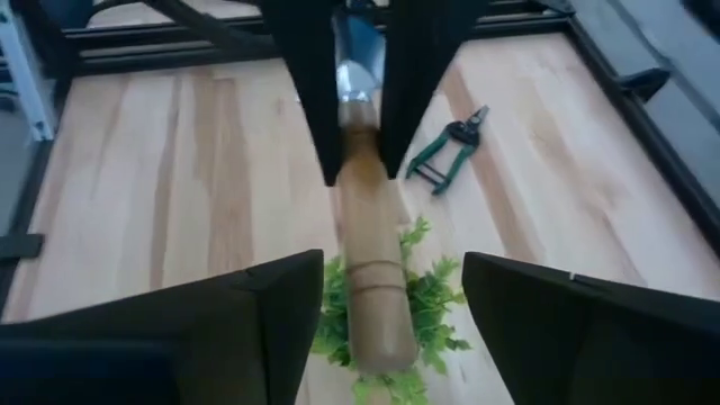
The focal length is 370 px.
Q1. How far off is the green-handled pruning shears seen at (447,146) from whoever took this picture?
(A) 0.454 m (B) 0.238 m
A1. (A) 0.454 m

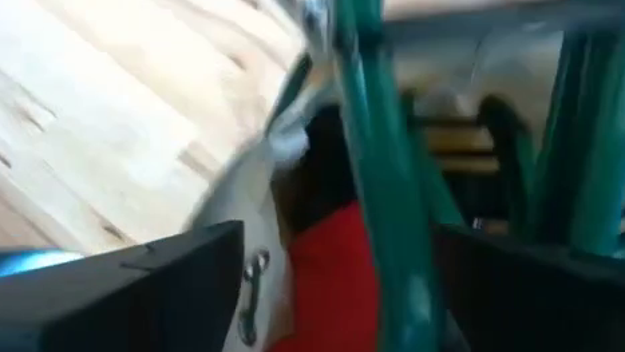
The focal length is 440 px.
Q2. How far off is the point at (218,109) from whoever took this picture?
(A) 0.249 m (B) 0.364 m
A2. (A) 0.249 m

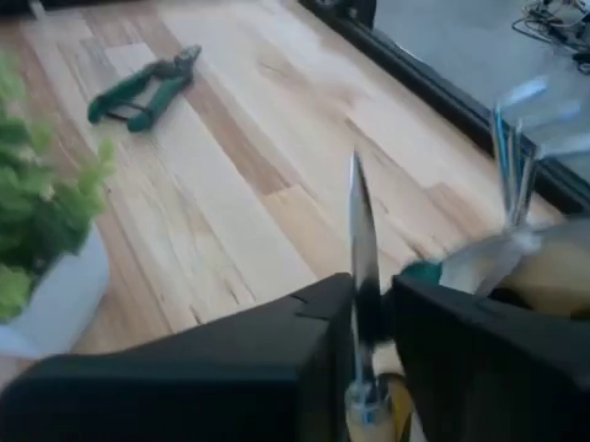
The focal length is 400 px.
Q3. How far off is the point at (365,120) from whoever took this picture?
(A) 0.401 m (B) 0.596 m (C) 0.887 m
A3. (A) 0.401 m

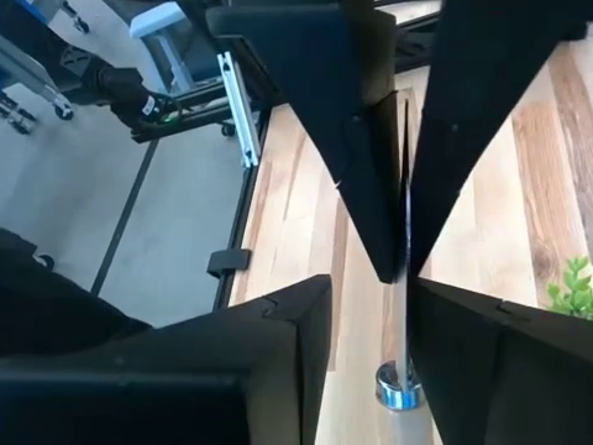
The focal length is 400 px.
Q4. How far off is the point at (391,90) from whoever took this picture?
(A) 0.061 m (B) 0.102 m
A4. (B) 0.102 m

